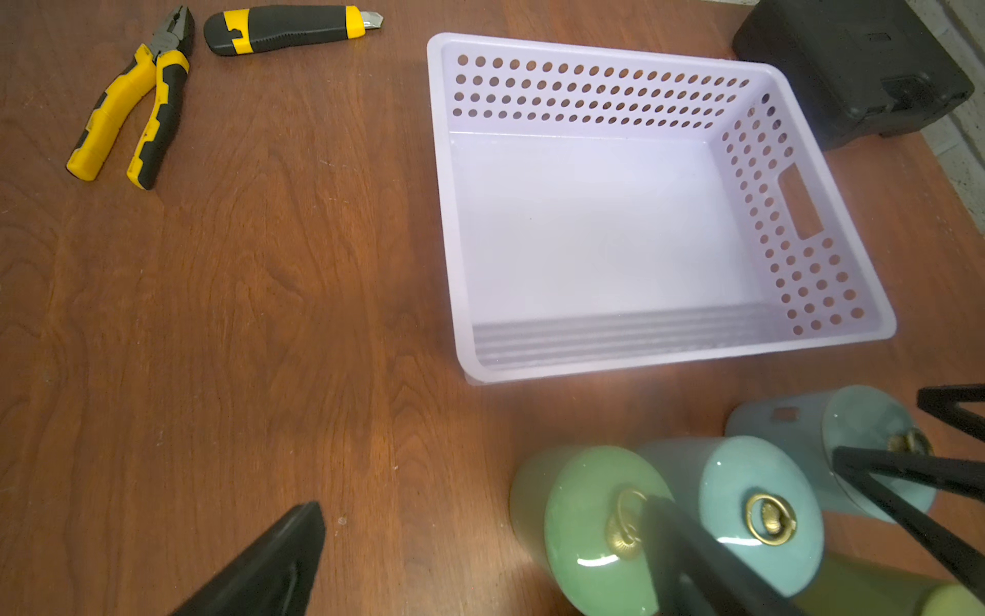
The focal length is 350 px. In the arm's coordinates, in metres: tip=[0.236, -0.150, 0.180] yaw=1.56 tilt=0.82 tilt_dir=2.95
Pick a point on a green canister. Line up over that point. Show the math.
Green canister: at (586, 534)
Going straight down, the gripper lands at: (443, 471)
Gap right in the image ≈ 0.066 m
Gap up in the image ≈ -0.023 m
Image right, in the arm's axes = (cos(yaw), sin(yaw)) = (cos(1.56), sin(1.56)) = (0.011, 1.000)
Image up, in the arm's axes = (-sin(yaw), cos(yaw)) = (-1.000, 0.011)
Move = gap right × image right + gap up × image up = 0.066 × (0.011, 1.000) + (-0.023) × (-1.000, 0.011) = (0.024, 0.066) m
New position = tip + move = (0.236, -0.150) + (0.024, 0.066) = (0.260, -0.084) m
Distance to move = √(0.024² + 0.066²) = 0.070 m
Lined up already (within 0.02 m)? 0.070 ≥ 0.02, so no
